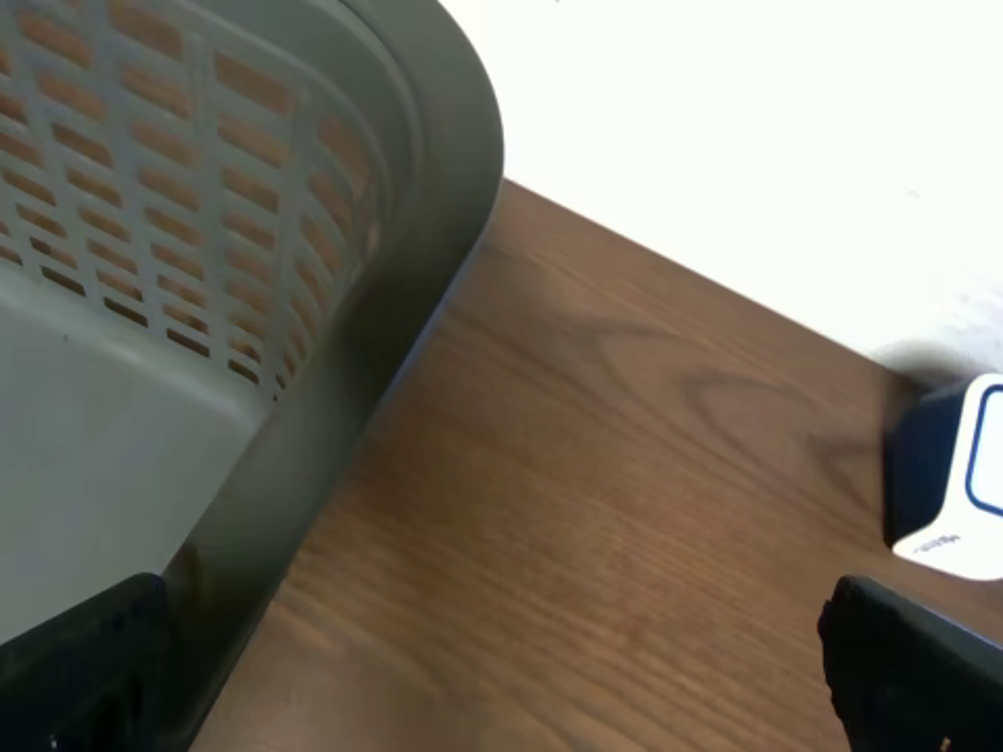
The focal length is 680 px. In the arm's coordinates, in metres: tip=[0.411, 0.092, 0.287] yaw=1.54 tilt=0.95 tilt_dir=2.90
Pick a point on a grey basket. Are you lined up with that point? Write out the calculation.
Grey basket: at (157, 189)
Where the gripper would land if lowered straight down: (325, 685)
Error right in the picture ≈ -0.093 m
Error up in the picture ≈ 0.164 m
Picture right, in the arm's axes = (cos(yaw), sin(yaw)) = (cos(1.54), sin(1.54)) = (0.031, 1.000)
Picture up, in the arm's axes = (-sin(yaw), cos(yaw)) = (-1.000, 0.031)
Move = error right · picture right + error up · picture up = -0.093 · (0.031, 1.000) + 0.164 · (-1.000, 0.031) = (-0.167, -0.088) m
New position = tip + move = (0.411, 0.092) + (-0.167, -0.088) = (0.244, 0.004) m
Distance to move = √((-0.167)² + (-0.088)²) = 0.189 m
Lined up (within 0.02 m)? 0.189 ≥ 0.02, so no
